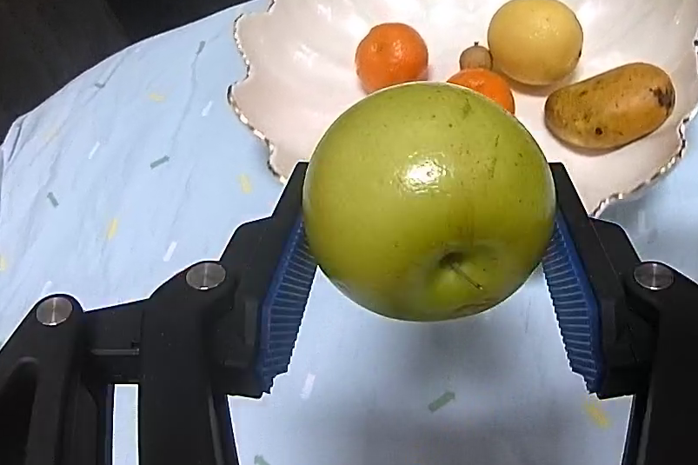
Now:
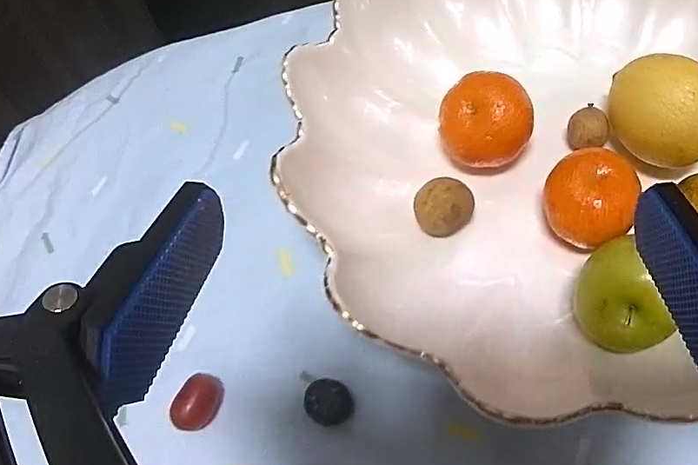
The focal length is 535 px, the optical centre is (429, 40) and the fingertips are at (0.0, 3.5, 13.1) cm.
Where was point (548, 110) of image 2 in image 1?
[442, 49]
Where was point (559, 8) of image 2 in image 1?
out of view
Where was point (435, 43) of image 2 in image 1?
[349, 6]
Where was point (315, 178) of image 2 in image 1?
[263, 104]
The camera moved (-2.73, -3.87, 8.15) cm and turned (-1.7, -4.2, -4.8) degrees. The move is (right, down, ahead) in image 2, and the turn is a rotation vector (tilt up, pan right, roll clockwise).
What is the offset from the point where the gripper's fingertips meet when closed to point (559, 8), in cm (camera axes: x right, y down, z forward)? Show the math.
In image 1: out of view, so can't triangulate
Estimated depth ≈ 32.2 cm
Right of the camera ≈ 8.0 cm
Down from the camera ≈ -2.0 cm
From the fingertips = (right, down, depth) − fingertips = (8.0, -2.0, 32.2) − (0.0, 3.5, 13.1) = (8.0, -5.5, 19.1) cm
Would closing now pinch that exact spot? no
